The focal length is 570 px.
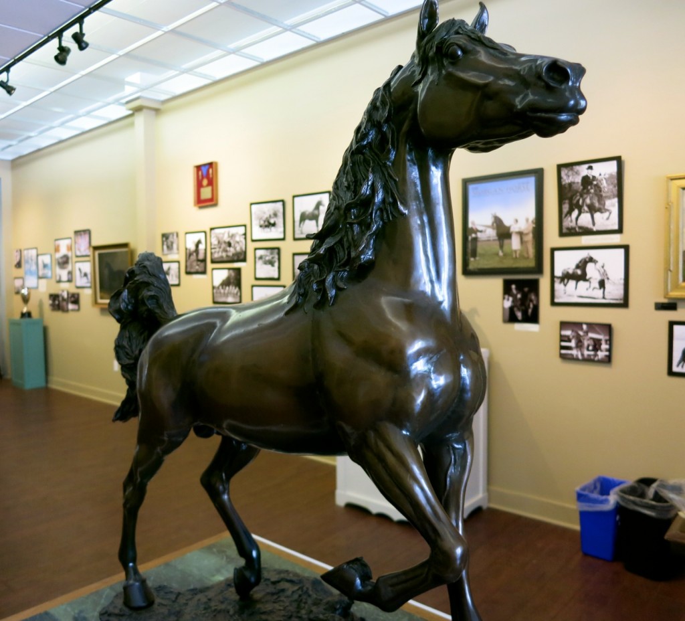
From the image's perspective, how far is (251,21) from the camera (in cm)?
416

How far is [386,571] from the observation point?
2.68 meters

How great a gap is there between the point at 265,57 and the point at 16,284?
22.1 feet

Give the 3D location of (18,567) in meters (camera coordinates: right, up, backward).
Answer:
(-1.57, -1.25, -2.76)

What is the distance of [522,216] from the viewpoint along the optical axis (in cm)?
343

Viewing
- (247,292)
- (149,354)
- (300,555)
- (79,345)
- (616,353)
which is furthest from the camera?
(79,345)

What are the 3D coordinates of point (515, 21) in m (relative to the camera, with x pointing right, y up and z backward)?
(1.03, 1.72, -3.39)

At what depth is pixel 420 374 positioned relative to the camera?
1.07m

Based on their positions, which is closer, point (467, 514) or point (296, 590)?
point (296, 590)

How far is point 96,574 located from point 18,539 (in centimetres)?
74

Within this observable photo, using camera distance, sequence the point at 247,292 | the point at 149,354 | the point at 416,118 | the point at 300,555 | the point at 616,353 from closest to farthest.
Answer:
the point at 416,118
the point at 149,354
the point at 300,555
the point at 616,353
the point at 247,292

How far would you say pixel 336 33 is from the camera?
4.37m

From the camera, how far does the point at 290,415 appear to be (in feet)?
4.08

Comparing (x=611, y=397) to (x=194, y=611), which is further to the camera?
(x=611, y=397)

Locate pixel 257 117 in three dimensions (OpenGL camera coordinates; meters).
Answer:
(-0.76, 1.73, -5.08)

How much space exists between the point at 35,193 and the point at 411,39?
6.96 meters

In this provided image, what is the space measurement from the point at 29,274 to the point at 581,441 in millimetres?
8624

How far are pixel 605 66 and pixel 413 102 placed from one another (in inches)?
100

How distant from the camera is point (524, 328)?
3461 mm

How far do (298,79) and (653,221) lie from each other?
3.02 meters

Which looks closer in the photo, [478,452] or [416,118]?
[416,118]

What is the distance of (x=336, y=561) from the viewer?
2.79m

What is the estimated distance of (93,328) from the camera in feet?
24.2
